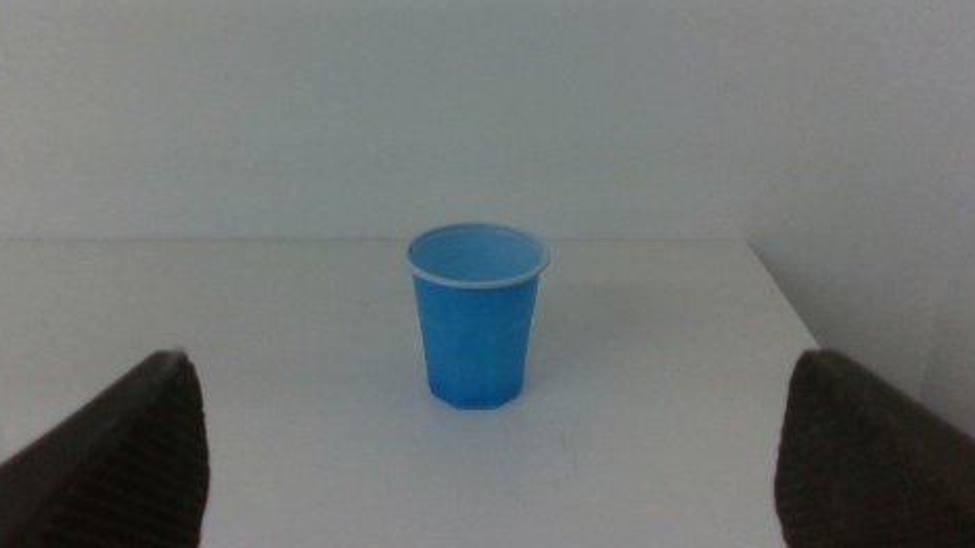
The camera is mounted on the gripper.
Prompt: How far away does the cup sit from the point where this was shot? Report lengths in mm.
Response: 450mm

